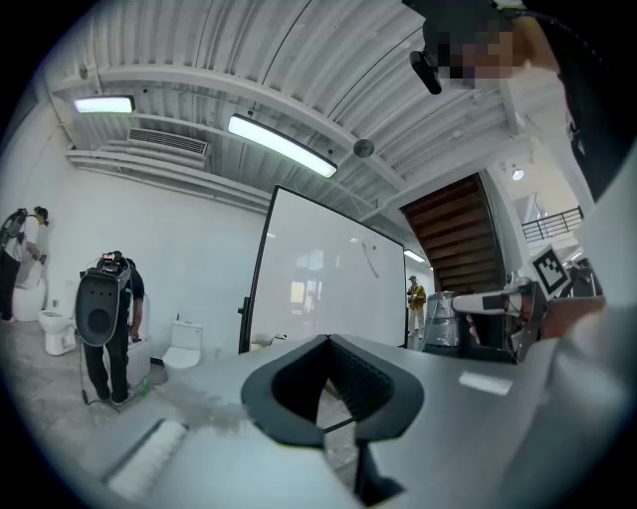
How far into the scene is the spot at pixel [453, 214], counting from the camera, in feet?
Answer: 6.0
Between the board located at [318, 278] and the spot at pixel [220, 201], what's closest to the camera?
Answer: board located at [318, 278]
Between the spot at pixel [318, 273] and the spot at pixel [231, 254], how far is it, in feet?
Answer: 5.9
Tell me how far into the scene the spot at pixel [247, 224] sits, measured from the camera. Give it in feet.
Answer: 7.2
In terms of depth, which comes first from the camera: the spot at pixel [231, 254] or the spot at pixel [332, 238]?
Answer: spot at pixel [332, 238]
